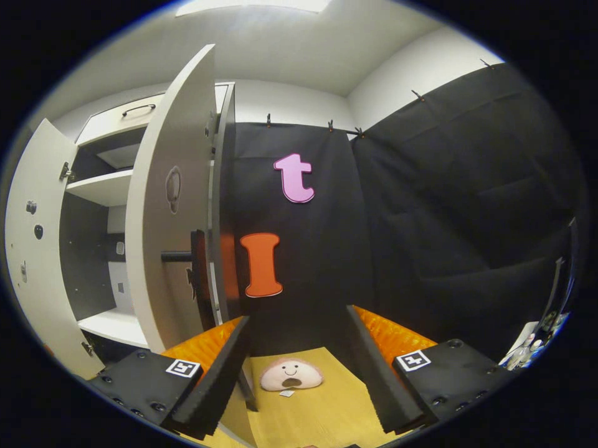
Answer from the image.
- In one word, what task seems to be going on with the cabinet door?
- Opening
- I'm trying to figure out if the dark bar at column 178, row 256 or point column 341, row 98 is closer to the camera. Which?
- The dark bar at column 178, row 256
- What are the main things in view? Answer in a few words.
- Open cabinet, letter cutouts, smiling plush, black curtains, gripper
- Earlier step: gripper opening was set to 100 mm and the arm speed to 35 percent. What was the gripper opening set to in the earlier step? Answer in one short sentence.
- The gripper opening was set to 100 mm.
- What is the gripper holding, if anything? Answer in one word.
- Nothing
